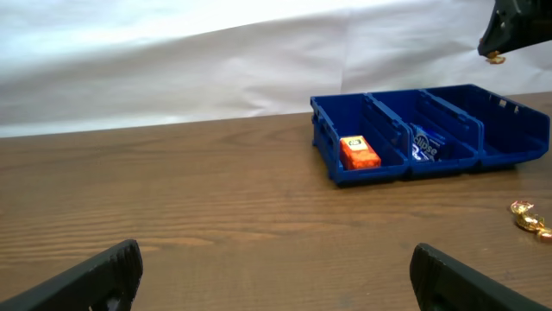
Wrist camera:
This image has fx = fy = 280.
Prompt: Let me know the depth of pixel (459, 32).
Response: approximately 564 millimetres

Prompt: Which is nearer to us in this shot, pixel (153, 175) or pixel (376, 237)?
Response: pixel (376, 237)

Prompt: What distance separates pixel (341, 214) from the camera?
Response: approximately 351 millimetres

